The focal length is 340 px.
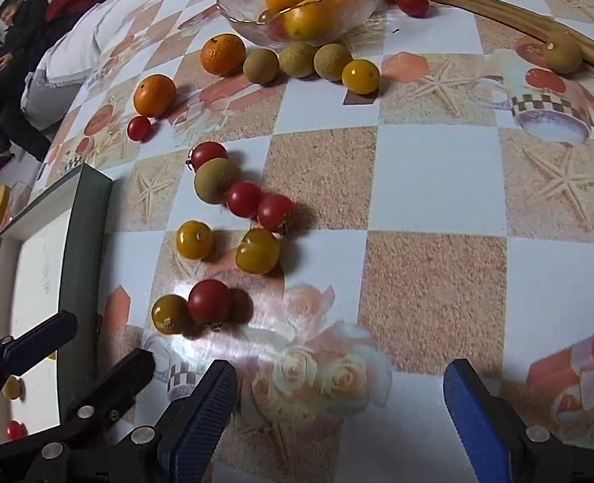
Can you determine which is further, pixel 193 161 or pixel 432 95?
pixel 193 161

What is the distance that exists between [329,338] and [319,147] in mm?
105

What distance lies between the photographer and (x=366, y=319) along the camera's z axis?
0.480 ft

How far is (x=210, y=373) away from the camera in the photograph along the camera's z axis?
10.4 cm

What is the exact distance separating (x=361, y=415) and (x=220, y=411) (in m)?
0.07

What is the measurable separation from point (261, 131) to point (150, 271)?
0.11 meters

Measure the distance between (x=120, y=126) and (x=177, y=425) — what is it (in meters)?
0.31

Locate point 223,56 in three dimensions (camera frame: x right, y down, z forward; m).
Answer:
(-0.059, -0.143, 0.233)

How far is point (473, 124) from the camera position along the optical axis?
0.16 m

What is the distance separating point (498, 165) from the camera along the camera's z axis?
14.6 centimetres

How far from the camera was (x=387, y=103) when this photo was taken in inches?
7.21

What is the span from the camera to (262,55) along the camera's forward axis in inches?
8.32

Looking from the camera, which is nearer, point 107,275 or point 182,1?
point 107,275

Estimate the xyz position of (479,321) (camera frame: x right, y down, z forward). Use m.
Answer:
(0.076, 0.033, 0.127)

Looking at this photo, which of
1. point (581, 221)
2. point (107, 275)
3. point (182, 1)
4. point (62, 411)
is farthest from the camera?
point (182, 1)

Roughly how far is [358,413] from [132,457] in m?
0.10

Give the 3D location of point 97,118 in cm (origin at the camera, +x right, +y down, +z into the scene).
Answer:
(-23.5, -14.7, 33.4)

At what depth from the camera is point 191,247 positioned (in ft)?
0.59

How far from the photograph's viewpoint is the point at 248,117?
0.22 meters

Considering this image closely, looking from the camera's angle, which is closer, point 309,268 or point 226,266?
point 309,268

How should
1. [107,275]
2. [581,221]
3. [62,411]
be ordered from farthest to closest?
1. [107,275]
2. [62,411]
3. [581,221]

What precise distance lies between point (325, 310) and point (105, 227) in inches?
7.84

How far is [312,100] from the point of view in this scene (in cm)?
20.6
